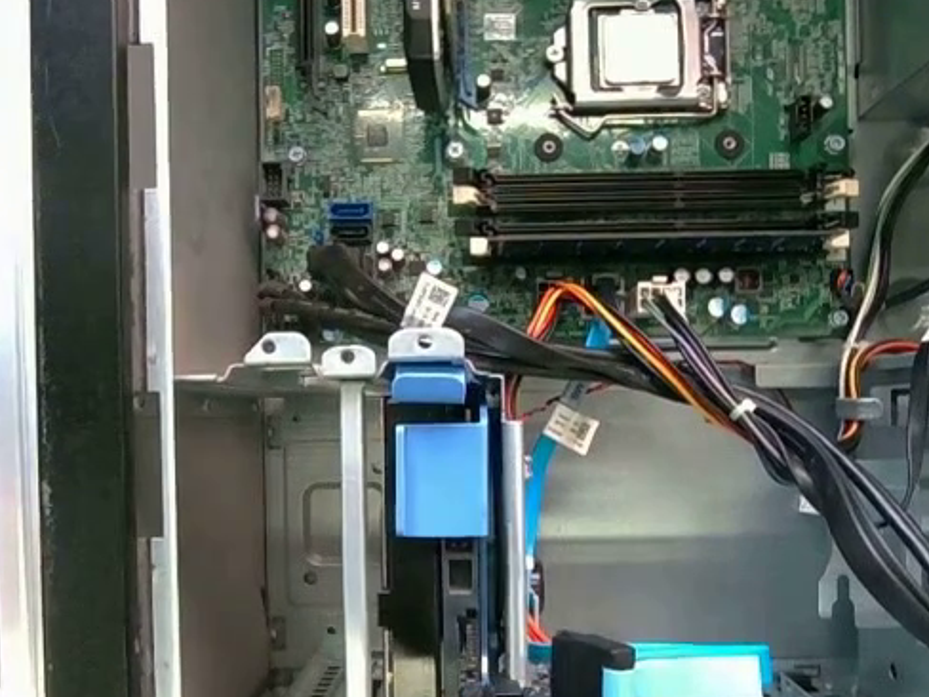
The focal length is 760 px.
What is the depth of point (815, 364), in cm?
31.9
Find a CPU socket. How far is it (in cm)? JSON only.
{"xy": [636, 59], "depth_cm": 30.8}
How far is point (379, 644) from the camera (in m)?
0.179
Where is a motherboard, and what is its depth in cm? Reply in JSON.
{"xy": [509, 126], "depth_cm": 31.2}
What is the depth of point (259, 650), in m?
0.302
